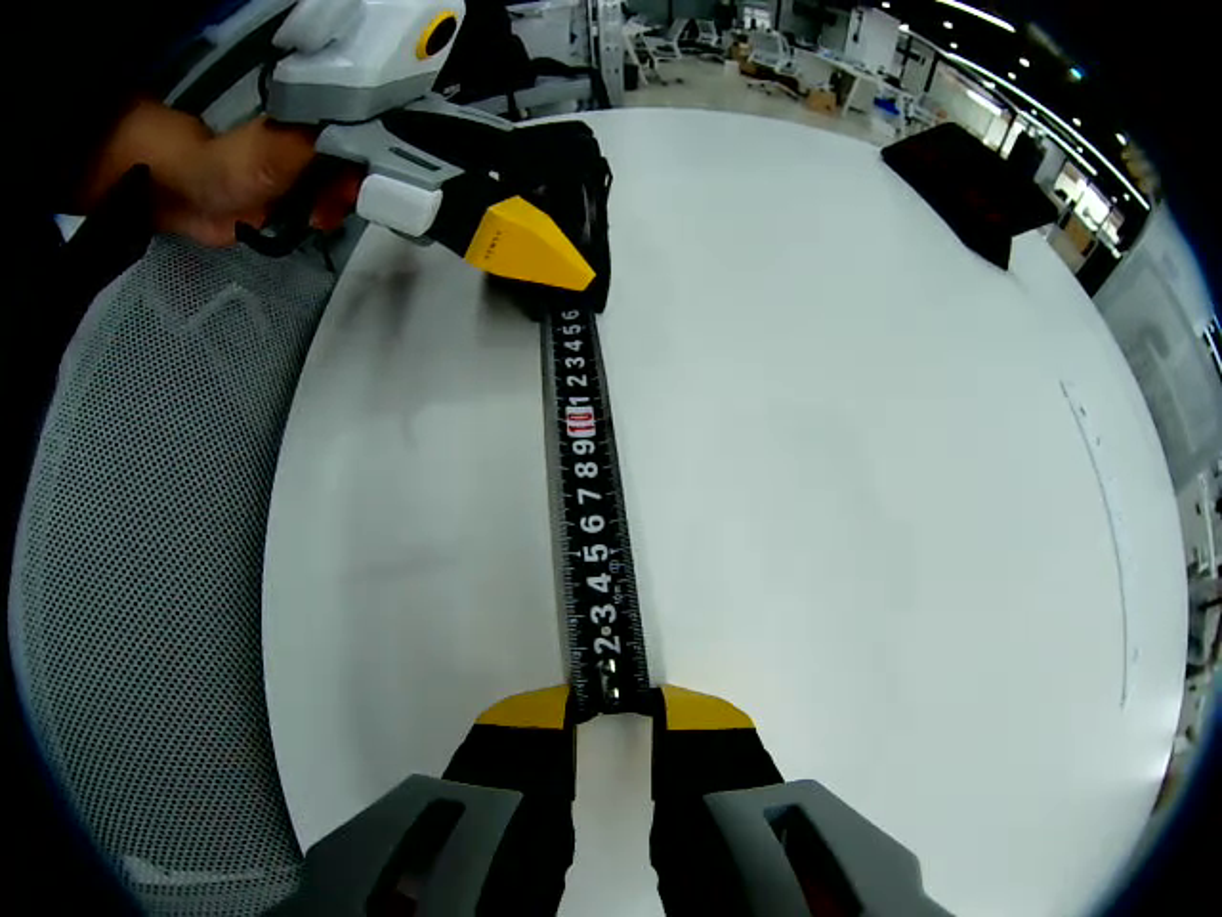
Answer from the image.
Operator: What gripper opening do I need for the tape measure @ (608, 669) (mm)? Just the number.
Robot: 22
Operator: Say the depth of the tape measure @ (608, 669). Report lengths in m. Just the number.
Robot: 0.107
